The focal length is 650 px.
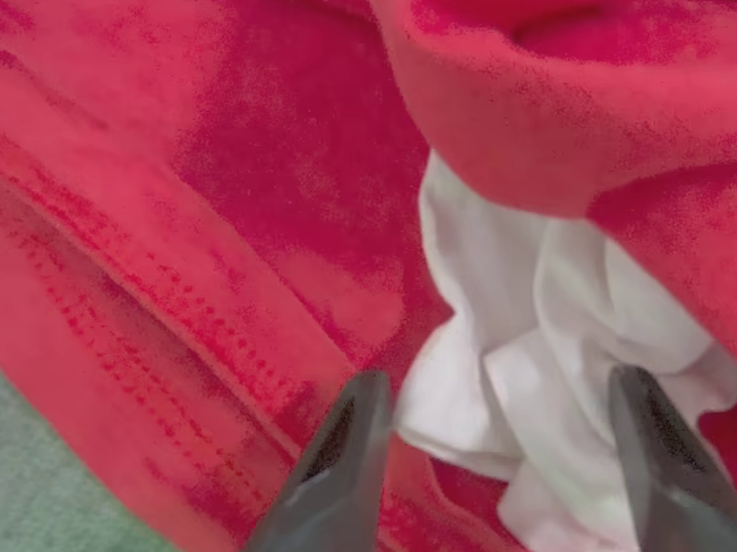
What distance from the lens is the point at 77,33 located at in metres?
0.137

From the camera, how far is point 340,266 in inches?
5.07

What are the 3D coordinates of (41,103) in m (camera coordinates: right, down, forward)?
(-0.059, -0.032, 0.133)

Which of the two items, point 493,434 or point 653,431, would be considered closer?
point 653,431

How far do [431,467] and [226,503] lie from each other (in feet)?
0.119

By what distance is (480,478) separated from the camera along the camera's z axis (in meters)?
0.119

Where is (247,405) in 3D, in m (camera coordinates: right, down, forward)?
(-0.021, 0.023, 0.121)

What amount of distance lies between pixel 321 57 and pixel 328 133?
0.017 m

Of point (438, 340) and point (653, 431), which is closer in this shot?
point (653, 431)

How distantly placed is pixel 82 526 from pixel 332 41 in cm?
10.2

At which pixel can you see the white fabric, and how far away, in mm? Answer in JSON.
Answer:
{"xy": [549, 360], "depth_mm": 108}

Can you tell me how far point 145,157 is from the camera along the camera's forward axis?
0.133 metres

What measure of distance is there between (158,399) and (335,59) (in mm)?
74

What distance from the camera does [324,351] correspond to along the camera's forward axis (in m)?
0.124

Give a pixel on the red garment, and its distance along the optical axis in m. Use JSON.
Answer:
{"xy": [193, 136], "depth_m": 0.134}

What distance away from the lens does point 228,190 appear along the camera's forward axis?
0.132 m

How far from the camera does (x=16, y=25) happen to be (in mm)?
136

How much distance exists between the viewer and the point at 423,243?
0.122 metres
